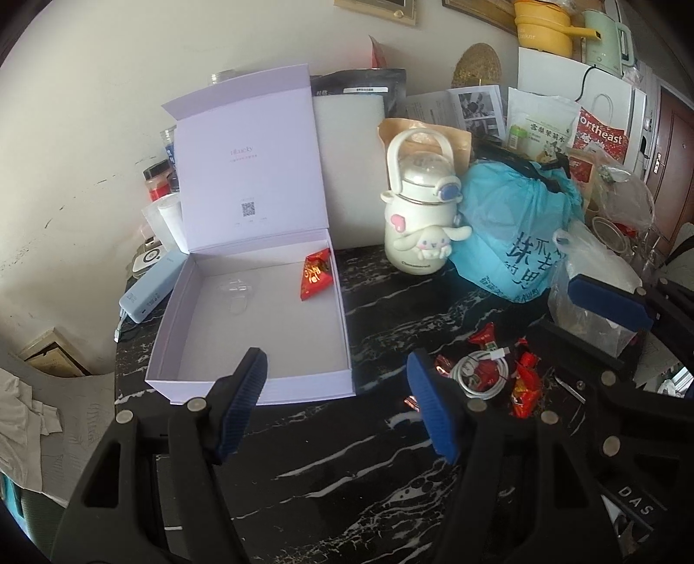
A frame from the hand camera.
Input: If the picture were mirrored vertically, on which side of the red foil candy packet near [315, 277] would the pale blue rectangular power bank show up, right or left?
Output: left
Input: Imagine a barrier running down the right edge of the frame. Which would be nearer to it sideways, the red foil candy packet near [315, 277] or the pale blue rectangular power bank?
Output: the red foil candy packet
